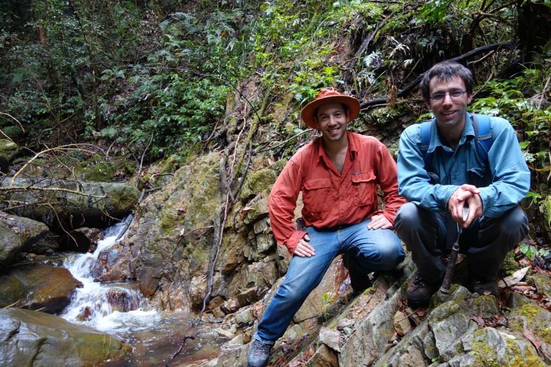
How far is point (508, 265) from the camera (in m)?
2.670
